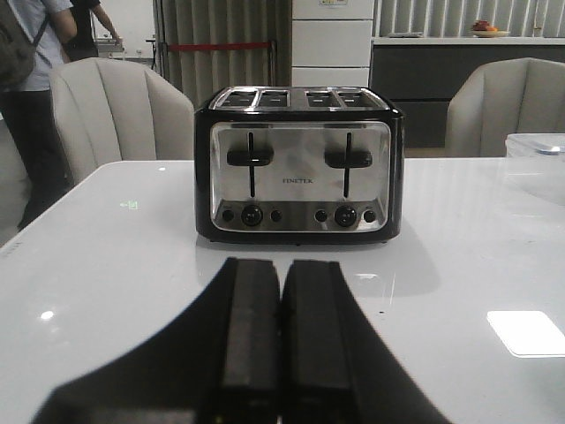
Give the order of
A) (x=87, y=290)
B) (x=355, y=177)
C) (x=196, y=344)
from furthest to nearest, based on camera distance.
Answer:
(x=355, y=177)
(x=87, y=290)
(x=196, y=344)

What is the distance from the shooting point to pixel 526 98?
1.67 metres

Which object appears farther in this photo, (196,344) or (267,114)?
(267,114)

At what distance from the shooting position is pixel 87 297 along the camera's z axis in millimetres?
457

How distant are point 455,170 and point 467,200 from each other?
162 mm

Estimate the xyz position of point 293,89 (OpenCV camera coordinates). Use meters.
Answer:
(0.017, -0.165, 0.698)

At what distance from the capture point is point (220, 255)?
0.54 metres

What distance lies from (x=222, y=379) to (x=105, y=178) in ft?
2.66

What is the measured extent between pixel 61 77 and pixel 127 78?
0.763 ft

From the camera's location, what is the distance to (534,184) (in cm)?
75.6

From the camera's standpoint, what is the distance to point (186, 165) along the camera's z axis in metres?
0.89

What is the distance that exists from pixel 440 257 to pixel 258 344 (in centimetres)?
49.9

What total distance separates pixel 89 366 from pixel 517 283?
17.32 inches

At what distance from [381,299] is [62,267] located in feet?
1.21

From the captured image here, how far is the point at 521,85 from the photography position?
167.5cm

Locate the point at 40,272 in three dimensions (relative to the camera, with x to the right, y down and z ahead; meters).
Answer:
(-0.279, 0.092, 0.502)

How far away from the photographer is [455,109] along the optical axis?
166.9 cm

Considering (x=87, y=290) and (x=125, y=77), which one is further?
(x=125, y=77)

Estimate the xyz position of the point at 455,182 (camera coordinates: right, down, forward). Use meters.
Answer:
(0.316, -0.018, 0.795)

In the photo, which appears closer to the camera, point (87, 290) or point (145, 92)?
point (87, 290)

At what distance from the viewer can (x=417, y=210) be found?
0.67 meters

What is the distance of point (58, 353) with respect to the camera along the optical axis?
0.38 m

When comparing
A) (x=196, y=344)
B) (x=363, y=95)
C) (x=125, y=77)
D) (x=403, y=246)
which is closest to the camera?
(x=196, y=344)
